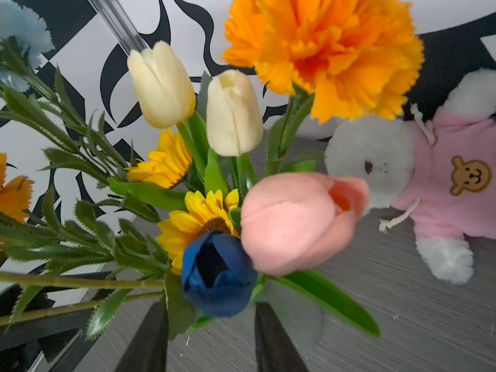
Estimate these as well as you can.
The gripper must shift which way to line up with the white teddy bear, left or right? -> right
Does the yellow sunflower at (166, 167) appear on the left or right relative to the tool tip? -> left
To point the jaws dead-on at the pink tulip, how much should they move horizontally and vertically in the tool frame? -> 2.4 centimetres right and 3.8 centimetres up
